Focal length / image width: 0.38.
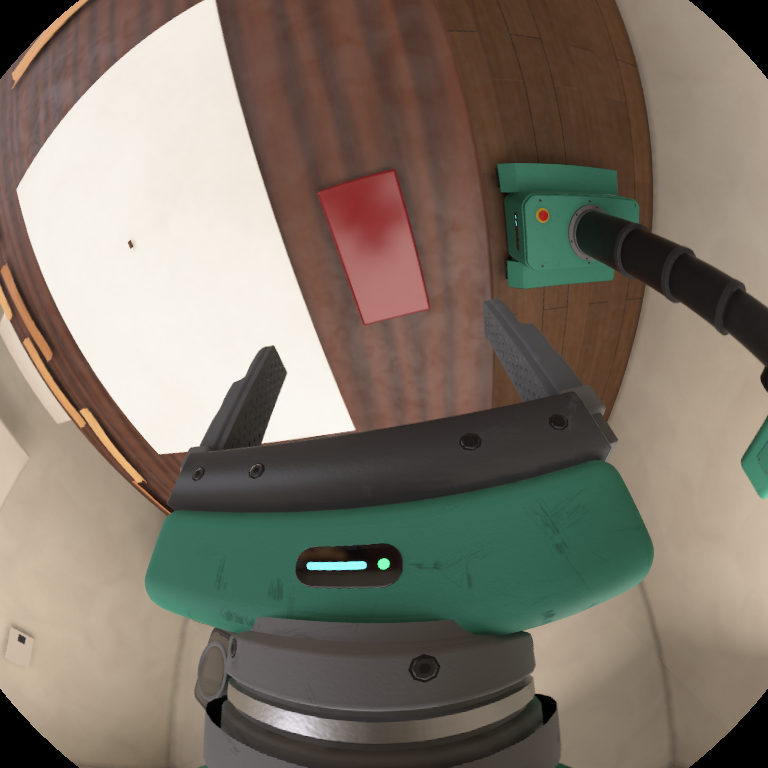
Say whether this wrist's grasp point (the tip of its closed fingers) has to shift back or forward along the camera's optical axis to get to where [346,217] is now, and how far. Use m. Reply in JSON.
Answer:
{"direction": "forward", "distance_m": 0.140}

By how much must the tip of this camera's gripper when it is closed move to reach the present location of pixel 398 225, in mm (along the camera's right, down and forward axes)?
(19, -153, 147)

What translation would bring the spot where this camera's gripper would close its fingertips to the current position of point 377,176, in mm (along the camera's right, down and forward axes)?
(-4, -198, 111)

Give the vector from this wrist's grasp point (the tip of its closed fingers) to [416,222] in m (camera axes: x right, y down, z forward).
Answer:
(0.040, -0.161, 0.151)

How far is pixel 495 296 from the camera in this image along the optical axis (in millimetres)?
1125

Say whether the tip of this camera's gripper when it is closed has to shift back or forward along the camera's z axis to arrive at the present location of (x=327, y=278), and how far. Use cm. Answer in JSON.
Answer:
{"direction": "forward", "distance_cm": 19.2}

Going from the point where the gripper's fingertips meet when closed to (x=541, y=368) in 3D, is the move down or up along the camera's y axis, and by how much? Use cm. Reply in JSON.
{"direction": "down", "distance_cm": 1.9}

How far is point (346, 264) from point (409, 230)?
83mm

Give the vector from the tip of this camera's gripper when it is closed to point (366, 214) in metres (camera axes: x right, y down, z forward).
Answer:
(-0.016, -0.163, 0.138)

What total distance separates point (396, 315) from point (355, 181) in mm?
173

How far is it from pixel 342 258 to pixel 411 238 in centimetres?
8.3

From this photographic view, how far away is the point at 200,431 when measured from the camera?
51.0 centimetres

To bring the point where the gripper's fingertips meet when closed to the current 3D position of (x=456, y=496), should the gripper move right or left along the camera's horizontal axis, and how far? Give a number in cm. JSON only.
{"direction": "right", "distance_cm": 1.7}

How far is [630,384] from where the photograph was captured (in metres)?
1.330

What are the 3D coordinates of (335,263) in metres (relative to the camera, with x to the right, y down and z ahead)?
(-0.058, -0.145, 0.332)

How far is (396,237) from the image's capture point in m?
0.306

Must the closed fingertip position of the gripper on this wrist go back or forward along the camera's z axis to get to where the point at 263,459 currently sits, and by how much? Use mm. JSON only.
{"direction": "back", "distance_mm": 83}

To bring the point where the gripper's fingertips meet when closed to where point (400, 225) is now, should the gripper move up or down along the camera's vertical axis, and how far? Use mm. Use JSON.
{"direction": "up", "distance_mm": 153}

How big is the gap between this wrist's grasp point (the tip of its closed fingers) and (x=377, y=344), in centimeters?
25.4

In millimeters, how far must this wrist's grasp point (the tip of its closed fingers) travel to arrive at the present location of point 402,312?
226
